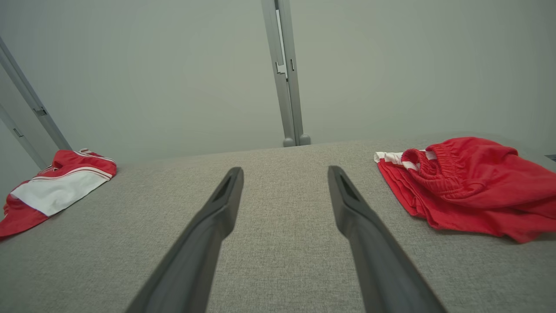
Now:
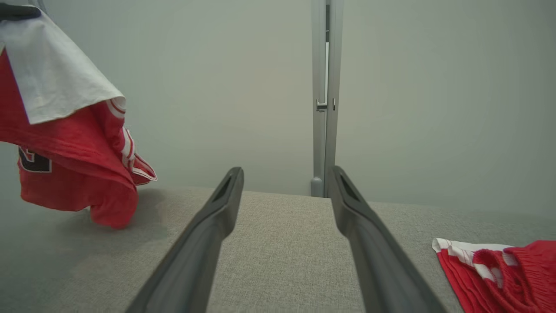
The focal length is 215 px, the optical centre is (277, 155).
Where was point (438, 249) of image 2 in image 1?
[378, 160]
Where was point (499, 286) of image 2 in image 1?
[418, 170]
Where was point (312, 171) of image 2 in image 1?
[282, 132]
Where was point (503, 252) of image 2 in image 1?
[425, 151]
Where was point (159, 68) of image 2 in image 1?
[117, 51]
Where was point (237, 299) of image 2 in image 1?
hidden
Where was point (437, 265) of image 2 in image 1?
[376, 171]
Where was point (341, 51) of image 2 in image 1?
[291, 12]
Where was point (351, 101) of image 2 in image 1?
[307, 60]
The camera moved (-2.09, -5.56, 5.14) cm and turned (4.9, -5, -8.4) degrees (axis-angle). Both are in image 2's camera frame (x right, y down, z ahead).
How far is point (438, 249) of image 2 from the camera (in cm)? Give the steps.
Same point in image 1: (378, 160)
Lens distortion: small
Without the rotation = (378, 160) rotated by (-4.9, 5, 8.4) degrees = (400, 196)
Disparity in y = 196 - 249 = -53 px
Pixels from centre = 196 - 155 = 41 px
Depth = (focal length * move down - pixels from centre * move ahead) / disparity = (215 * (-5.56) - 41 * 5.14) / (-53) = (-1195.4 - 210.74) / (-53) = -1406.14 / (-53) = 26.5 cm
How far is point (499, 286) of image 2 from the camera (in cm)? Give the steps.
Same point in image 1: (418, 170)
Lens distortion: too large to triangulate
Depth: about 18.6 cm
